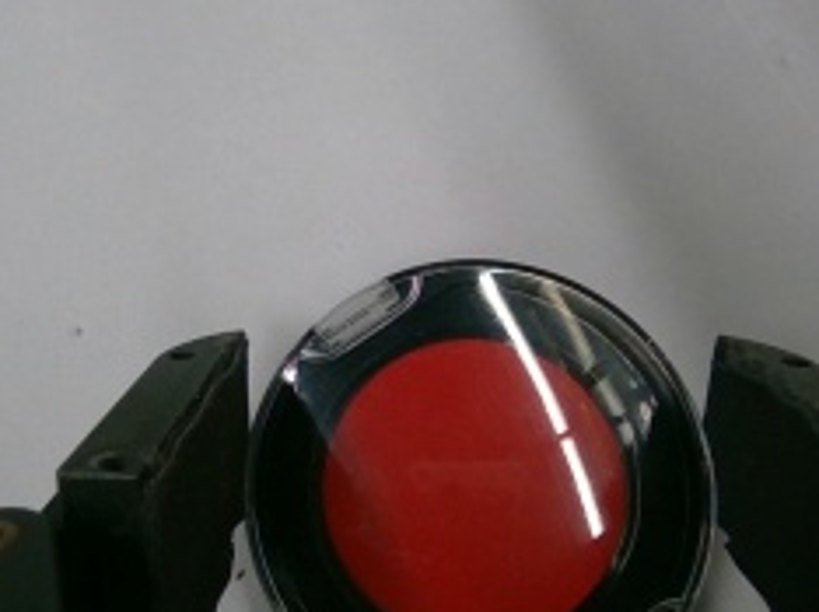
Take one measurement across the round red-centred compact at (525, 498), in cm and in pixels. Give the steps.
Physical size ≈ 5.0 cm
Edge pixels: (250, 498), (712, 498)
Apparent size = 712 - 250 = 462 px
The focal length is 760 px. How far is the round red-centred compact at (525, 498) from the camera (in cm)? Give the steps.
Depth = focal length · physical size / apparent size = 760 · 5.0 / 462 = 8.2 cm
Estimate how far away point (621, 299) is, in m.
0.117
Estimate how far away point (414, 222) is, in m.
0.123
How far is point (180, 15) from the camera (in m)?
0.138
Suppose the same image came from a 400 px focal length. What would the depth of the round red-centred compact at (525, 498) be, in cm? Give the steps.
Depth = focal length · physical size / apparent size = 400 · 5.0 / 462 = 4.3 cm
